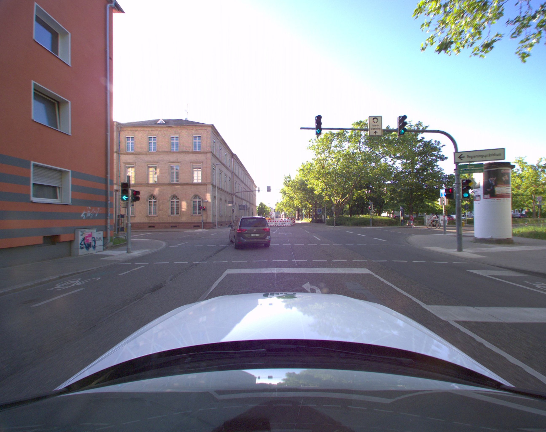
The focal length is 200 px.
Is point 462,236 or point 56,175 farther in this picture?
point 462,236

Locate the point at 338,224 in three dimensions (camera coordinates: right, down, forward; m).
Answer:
(10.10, 1.56, 33.44)

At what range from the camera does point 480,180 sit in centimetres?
1085

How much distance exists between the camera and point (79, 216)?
8567 millimetres

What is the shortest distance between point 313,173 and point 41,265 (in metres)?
29.5

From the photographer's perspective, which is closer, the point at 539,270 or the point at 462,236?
the point at 539,270

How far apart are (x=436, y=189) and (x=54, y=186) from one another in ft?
123

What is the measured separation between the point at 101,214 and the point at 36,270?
13.3 ft

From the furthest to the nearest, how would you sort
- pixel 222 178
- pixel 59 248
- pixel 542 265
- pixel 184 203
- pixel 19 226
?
pixel 222 178, pixel 184 203, pixel 59 248, pixel 19 226, pixel 542 265

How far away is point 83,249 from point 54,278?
3787 mm

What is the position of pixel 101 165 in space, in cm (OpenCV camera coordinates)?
(-833, -230, 968)

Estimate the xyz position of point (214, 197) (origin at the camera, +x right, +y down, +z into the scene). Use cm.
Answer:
(-883, -246, 2913)

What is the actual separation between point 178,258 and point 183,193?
20978mm

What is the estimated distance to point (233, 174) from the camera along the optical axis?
129 ft

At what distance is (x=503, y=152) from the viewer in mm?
8716

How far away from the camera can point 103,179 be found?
9.84 m

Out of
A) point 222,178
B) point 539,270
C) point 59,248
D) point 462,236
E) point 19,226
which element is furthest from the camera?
point 222,178

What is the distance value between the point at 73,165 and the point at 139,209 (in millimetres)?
21076

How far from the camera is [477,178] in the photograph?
11053 millimetres

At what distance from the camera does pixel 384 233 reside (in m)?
17.5

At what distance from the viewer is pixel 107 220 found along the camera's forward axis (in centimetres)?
988

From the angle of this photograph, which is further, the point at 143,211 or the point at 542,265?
the point at 143,211

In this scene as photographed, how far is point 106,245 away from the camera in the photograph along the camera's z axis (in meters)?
10.1
